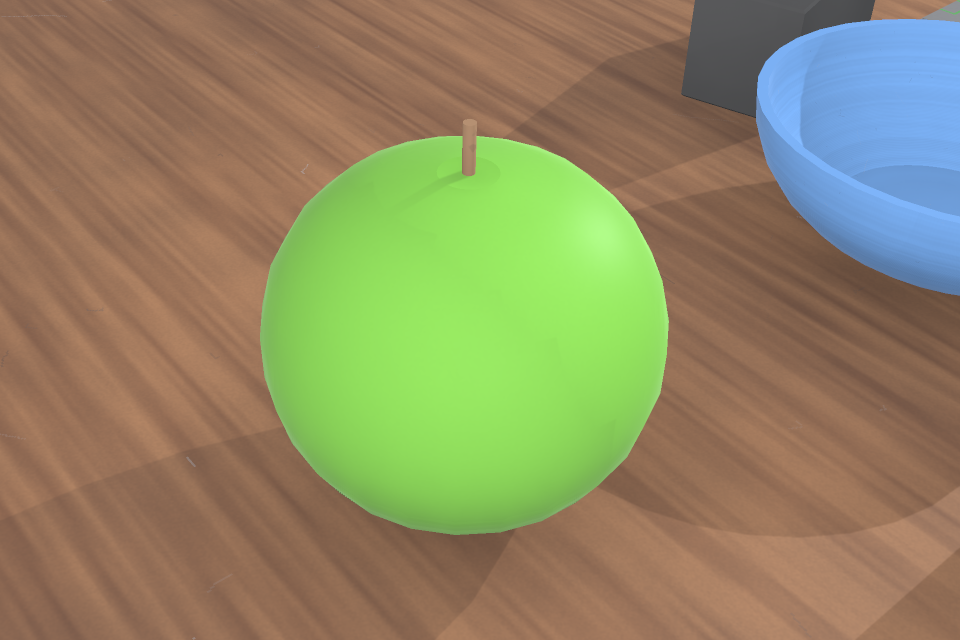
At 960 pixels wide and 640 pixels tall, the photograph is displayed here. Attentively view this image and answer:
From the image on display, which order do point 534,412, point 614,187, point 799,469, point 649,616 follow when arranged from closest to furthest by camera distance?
point 534,412 → point 649,616 → point 799,469 → point 614,187

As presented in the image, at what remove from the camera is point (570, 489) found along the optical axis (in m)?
0.215

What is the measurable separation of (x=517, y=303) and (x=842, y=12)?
250 mm

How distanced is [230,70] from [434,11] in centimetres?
8.6

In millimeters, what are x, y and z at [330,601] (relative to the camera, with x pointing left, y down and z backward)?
(29, 55, -228)

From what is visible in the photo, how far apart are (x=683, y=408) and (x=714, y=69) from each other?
0.153 metres

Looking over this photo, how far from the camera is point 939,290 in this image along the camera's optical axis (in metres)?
0.295

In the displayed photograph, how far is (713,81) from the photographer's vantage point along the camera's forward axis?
387 mm

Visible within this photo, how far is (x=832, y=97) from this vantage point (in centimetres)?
35.4

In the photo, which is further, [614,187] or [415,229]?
[614,187]

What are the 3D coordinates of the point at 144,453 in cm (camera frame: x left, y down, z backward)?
(7.4, 2.9, -25.8)

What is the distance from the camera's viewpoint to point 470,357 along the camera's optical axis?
7.69 inches

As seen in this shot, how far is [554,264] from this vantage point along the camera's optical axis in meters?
0.201

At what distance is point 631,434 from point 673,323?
0.281 ft

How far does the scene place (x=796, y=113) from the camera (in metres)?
0.345

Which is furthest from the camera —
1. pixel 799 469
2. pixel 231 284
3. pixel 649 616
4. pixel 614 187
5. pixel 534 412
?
pixel 614 187

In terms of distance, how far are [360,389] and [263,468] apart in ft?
0.212

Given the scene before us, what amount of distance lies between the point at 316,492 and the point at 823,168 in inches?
5.65

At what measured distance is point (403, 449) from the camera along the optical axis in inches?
7.93

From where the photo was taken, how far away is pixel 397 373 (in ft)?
0.647

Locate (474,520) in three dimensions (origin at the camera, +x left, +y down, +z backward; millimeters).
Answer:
(1, 37, -214)

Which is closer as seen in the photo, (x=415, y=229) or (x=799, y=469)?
(x=415, y=229)

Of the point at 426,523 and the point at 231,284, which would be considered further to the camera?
the point at 231,284
